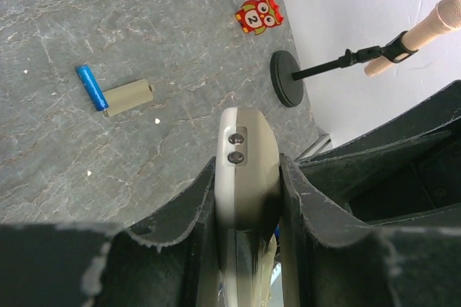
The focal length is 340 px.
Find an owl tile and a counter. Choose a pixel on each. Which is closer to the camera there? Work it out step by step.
Owl tile: at (260, 15), depth ≈ 53.9 cm
Counter: at (15, 28), depth ≈ 26.0 cm
Comparison: 26.0 < 53.9
Closer: counter
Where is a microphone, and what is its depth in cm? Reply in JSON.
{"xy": [430, 28], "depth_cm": 50.1}
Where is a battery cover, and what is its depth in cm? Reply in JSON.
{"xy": [129, 97], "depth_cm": 33.7}
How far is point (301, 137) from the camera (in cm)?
70.1
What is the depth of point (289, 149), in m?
0.64
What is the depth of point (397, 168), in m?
0.19
